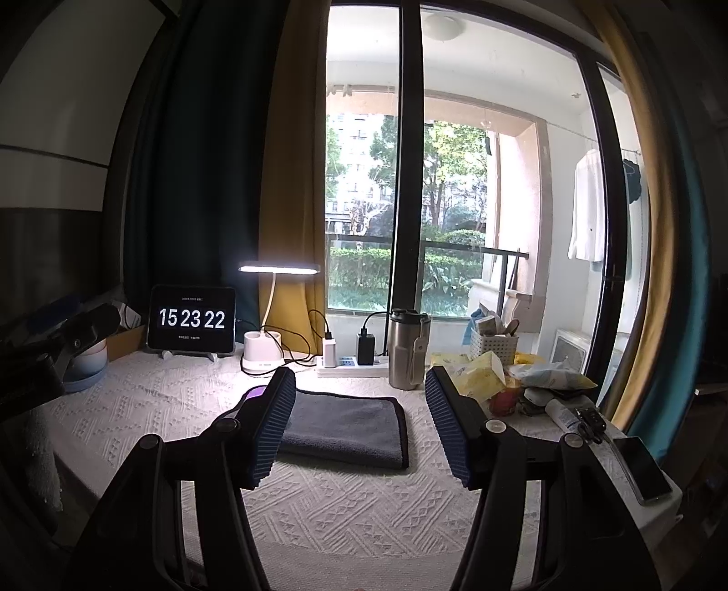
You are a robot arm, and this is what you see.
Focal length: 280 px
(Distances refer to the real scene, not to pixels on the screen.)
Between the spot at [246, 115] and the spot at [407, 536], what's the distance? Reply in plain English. Taking depth into account, the spot at [246, 115] and the spot at [407, 536] are 0.854 metres apart.
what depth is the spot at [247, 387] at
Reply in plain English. Judging by eye, the spot at [247, 387] is 0.520 metres from the camera.
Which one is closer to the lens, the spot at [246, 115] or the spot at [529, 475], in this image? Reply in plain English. Between the spot at [246, 115] and the spot at [529, 475], the one more in the foreground is the spot at [529, 475].
